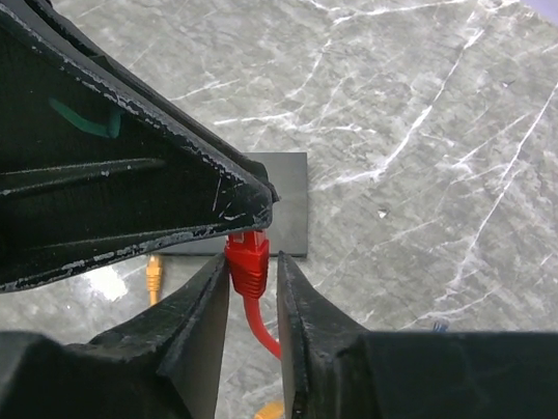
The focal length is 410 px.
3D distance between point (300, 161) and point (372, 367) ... 367 millimeters
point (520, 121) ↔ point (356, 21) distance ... 204 millimeters
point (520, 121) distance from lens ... 426 millimeters
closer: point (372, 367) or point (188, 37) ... Point (372, 367)
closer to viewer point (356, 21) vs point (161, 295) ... Point (161, 295)
